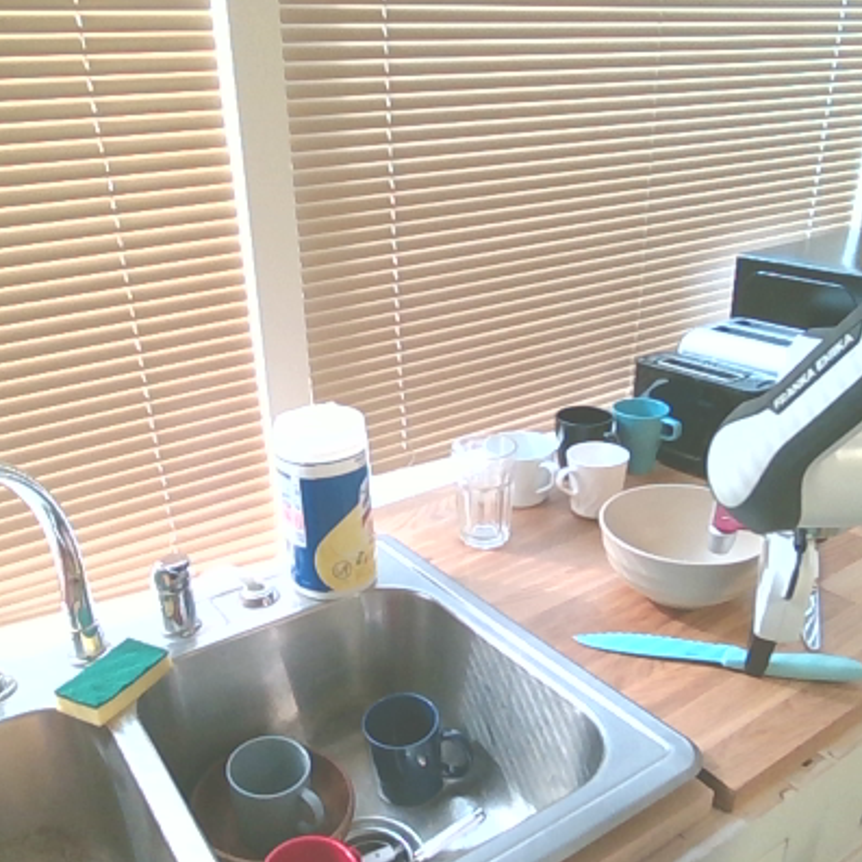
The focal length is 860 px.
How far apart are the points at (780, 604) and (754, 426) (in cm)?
19.1
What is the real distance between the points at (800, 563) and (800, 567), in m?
0.004
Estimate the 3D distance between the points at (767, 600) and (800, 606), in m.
0.03
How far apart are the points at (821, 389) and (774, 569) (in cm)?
21.9
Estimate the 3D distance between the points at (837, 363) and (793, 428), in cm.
5.6
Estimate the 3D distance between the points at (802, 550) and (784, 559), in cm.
2.1
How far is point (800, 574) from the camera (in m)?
0.71
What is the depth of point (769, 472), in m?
0.61
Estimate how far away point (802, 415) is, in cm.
57.5
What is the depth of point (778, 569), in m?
0.72
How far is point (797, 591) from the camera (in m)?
0.72
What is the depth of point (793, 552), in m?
0.71
